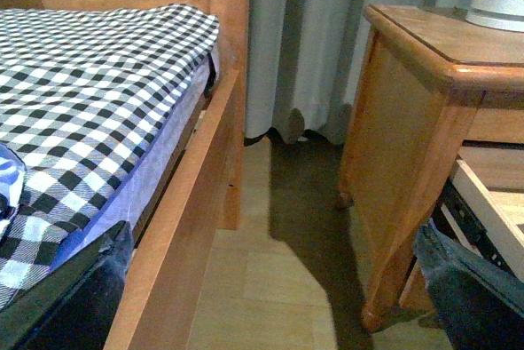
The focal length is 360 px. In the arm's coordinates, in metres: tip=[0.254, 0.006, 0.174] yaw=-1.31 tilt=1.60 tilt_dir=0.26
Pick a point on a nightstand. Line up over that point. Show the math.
Nightstand: at (418, 122)
Going straight down, the gripper lands at: (261, 337)
Offset right in the picture ≈ 0.231 m
Offset up in the picture ≈ 0.348 m
Picture right, in the arm's axes = (cos(yaw), sin(yaw)) = (cos(-1.31), sin(-1.31)) = (0.258, -0.966)
Picture up, in the arm's axes = (-sin(yaw), cos(yaw)) = (0.966, 0.258)
Move = offset right × picture right + offset up × picture up = 0.231 × (0.258, -0.966) + 0.348 × (0.966, 0.258) = (0.396, -0.133) m
Goal = tip + move = (0.254, 0.006) + (0.396, -0.133) = (0.650, -0.127) m
Distance to move = √(0.396² + (-0.133)²) = 0.418 m
Lined up before the move (within 0.02 m)? 0.418 ≥ 0.02, so no
